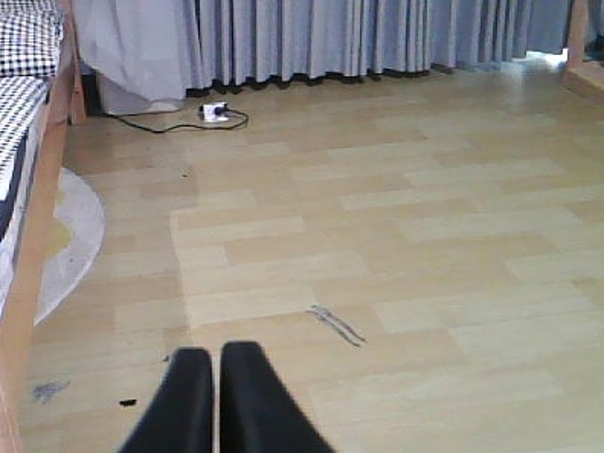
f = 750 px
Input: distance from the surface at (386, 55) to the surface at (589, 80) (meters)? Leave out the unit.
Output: 0.79
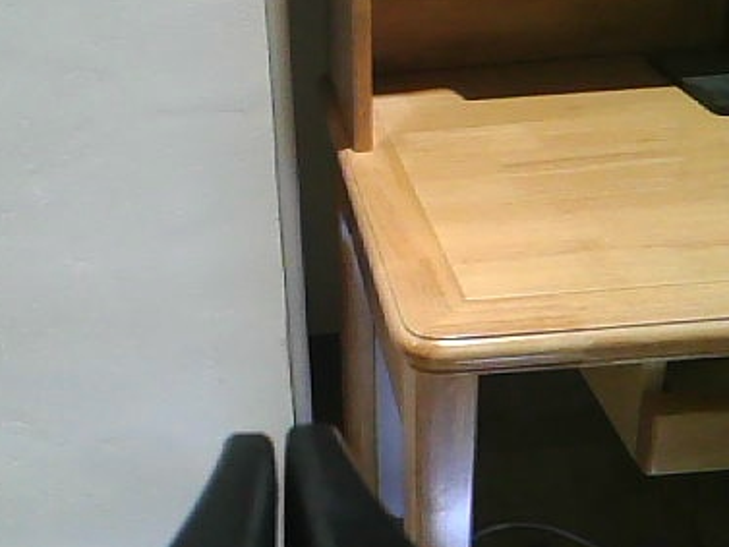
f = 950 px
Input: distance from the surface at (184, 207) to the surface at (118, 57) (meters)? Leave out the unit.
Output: 0.14
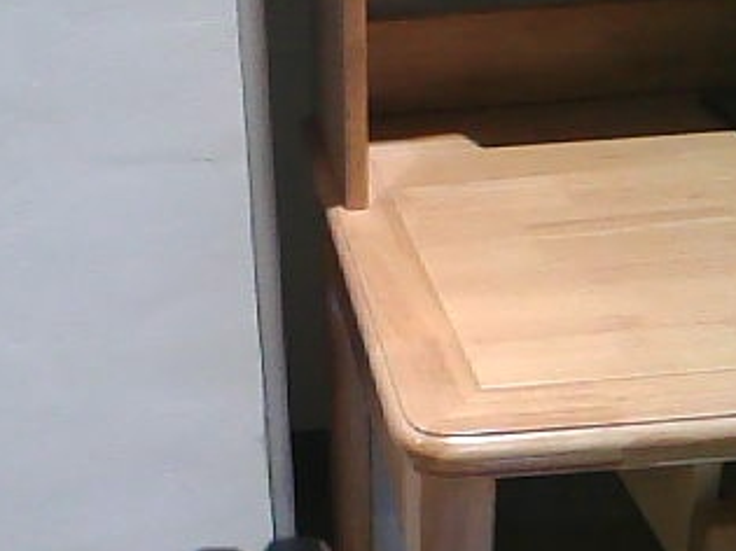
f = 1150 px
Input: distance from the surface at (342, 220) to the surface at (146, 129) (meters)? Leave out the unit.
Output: 0.15
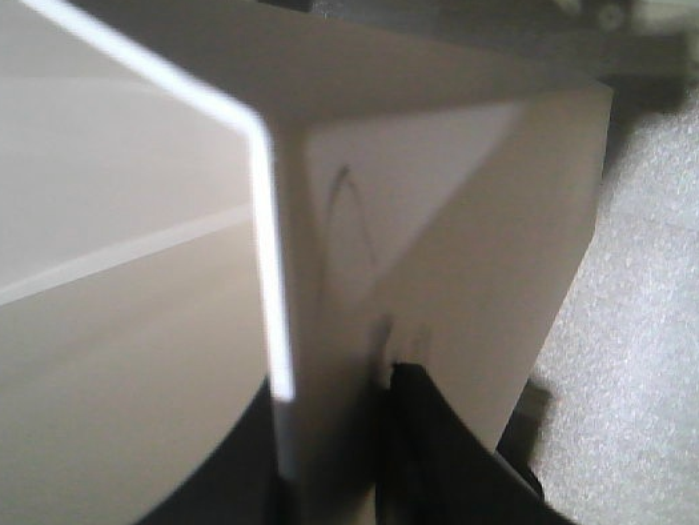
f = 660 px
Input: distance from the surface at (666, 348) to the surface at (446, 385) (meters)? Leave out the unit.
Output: 0.52
